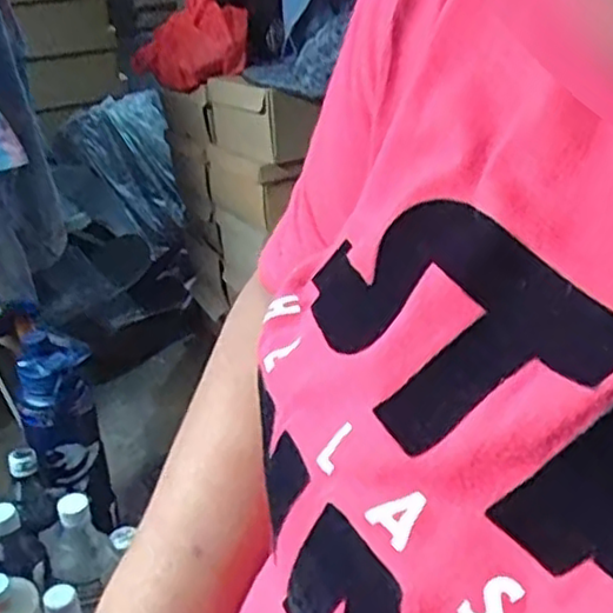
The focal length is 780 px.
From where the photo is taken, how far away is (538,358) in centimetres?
16.2

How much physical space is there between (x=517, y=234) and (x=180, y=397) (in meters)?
1.152

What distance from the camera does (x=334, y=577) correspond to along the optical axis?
0.589 ft

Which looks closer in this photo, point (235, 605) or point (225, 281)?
point (235, 605)

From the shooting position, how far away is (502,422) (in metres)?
0.156

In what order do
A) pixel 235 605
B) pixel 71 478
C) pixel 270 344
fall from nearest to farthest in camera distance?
pixel 270 344, pixel 235 605, pixel 71 478

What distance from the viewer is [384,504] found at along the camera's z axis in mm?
168

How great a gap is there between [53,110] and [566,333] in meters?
1.710

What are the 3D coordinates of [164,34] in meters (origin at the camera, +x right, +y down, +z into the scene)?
(-0.218, -0.417, 1.178)

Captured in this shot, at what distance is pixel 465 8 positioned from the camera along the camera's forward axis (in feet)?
0.689

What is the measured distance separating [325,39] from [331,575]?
3.206 feet

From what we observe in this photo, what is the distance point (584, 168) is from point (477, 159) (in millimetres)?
30

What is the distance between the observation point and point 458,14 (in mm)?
212

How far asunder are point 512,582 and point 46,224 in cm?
102.4

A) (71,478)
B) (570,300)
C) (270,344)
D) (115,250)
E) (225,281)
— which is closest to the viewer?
(570,300)

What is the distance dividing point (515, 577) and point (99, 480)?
0.901 metres

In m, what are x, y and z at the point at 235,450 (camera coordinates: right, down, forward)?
(-0.029, 0.058, 0.316)

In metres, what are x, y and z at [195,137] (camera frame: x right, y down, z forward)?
(-0.173, -0.265, 1.206)

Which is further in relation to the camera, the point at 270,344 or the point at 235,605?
the point at 235,605

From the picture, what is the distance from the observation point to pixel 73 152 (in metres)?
1.603

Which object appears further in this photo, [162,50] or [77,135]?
[77,135]

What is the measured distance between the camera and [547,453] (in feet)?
0.492

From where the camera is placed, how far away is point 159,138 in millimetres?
1774
